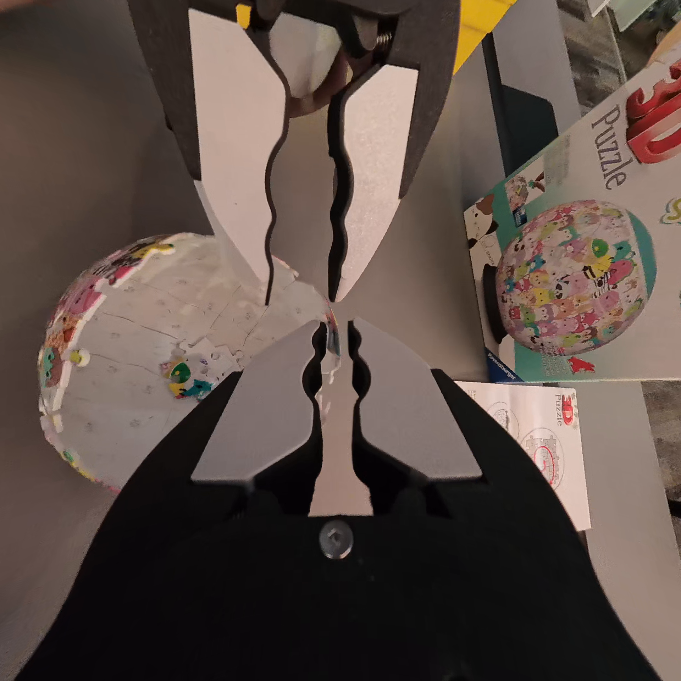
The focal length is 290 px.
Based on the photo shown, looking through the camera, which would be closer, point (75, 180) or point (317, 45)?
point (317, 45)

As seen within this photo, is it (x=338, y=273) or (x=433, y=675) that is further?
(x=338, y=273)

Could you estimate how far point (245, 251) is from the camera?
111 millimetres

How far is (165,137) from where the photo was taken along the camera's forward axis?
22.8cm

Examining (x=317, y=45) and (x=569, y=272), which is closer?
(x=317, y=45)

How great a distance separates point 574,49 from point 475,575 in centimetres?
315.6

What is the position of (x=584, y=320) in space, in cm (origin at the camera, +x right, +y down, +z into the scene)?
(18.2, -1.5, 21.3)

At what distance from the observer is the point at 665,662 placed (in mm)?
314

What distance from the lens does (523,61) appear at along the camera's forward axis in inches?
15.98

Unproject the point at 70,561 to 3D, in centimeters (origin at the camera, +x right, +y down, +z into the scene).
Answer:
(-16.2, 13.3, 17.1)

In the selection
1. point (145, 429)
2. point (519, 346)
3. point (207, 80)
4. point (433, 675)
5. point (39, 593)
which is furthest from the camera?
point (519, 346)

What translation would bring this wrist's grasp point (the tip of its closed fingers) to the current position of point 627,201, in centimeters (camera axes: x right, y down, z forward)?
(18.9, -8.4, 4.1)

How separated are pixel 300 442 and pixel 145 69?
1.077 ft

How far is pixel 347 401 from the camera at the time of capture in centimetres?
24.3

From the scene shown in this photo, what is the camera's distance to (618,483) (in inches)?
13.18

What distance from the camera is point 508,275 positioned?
0.271 meters

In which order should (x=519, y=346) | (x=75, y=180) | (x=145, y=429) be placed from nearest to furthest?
(x=145, y=429) < (x=75, y=180) < (x=519, y=346)

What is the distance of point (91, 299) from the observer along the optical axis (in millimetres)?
93

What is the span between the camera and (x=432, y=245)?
0.300 meters

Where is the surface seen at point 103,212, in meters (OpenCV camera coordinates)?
(-0.171, -0.092, 0.206)

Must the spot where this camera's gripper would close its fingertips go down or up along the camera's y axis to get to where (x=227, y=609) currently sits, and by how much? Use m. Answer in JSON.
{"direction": "down", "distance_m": 0.047}

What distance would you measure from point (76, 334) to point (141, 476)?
2.39 inches

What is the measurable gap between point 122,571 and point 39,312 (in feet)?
0.707

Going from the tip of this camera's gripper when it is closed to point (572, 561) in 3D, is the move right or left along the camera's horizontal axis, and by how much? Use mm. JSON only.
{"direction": "right", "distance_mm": 42}

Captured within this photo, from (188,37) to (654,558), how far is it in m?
0.588

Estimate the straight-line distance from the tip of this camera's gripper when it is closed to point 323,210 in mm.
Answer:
166

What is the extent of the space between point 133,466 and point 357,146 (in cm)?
14.7
